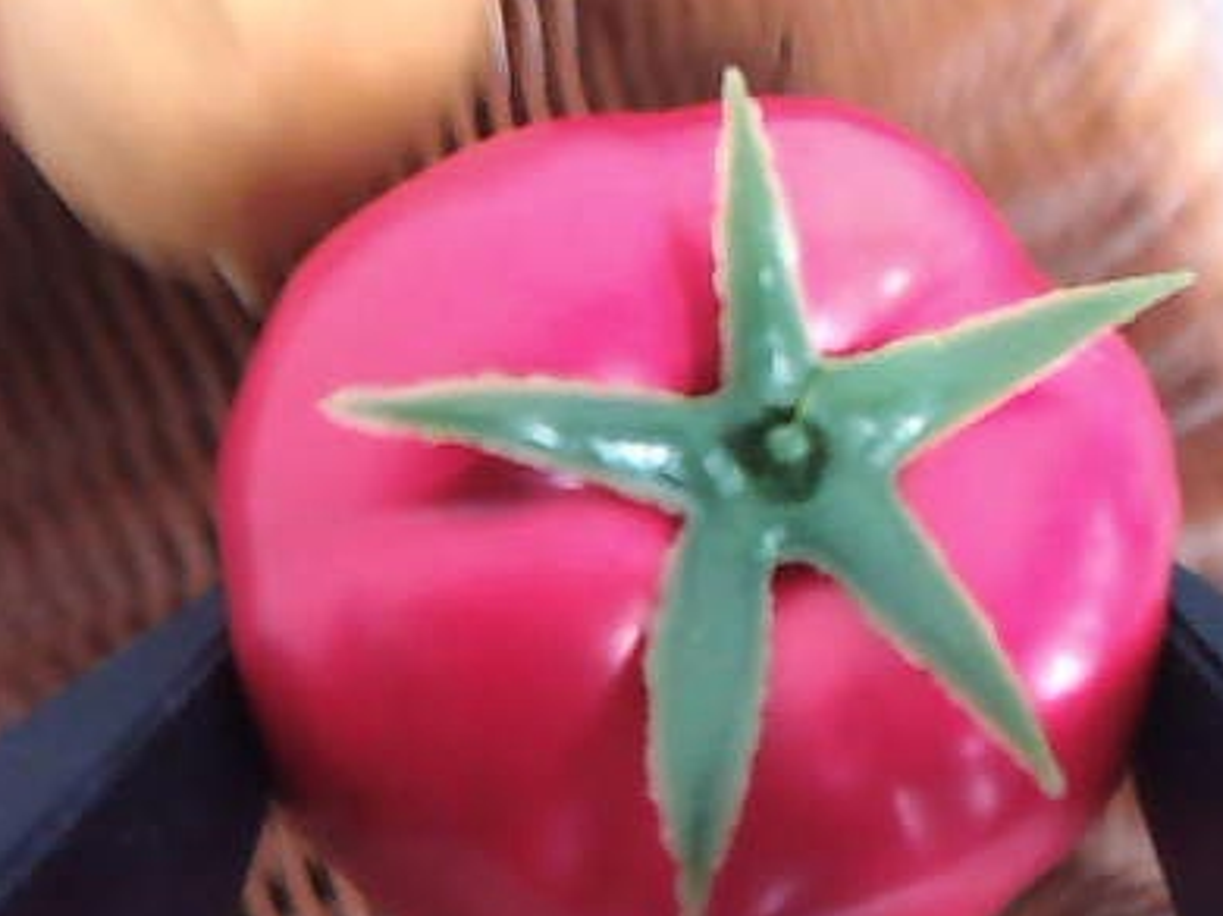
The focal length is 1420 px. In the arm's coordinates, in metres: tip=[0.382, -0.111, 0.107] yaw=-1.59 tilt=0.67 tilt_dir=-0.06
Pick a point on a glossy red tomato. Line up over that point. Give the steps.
Glossy red tomato: pixel (716, 531)
Spot straight below the gripper: (718, 591)
Error right in the picture ≈ -0.001 m
Error up in the picture ≈ 0.002 m
Picture right, in the arm's axes = (cos(yaw), sin(yaw)) = (cos(-1.59), sin(-1.59)) = (-0.019, -1.000)
Picture up, in the arm's axes = (-sin(yaw), cos(yaw)) = (1.000, -0.019)
Move = error right * picture right + error up * picture up = -0.001 * (-0.019, -1.000) + 0.002 * (1.000, -0.019) = (0.002, 0.001) m
Target = tip + move = (0.382, -0.111) + (0.002, 0.001) = (0.384, -0.110) m
Length of the move = sqrt(0.002^2 + 0.001^2) = 0.002 m
Lined up already (within 0.02 m)? 0.002 < 0.02, so yes
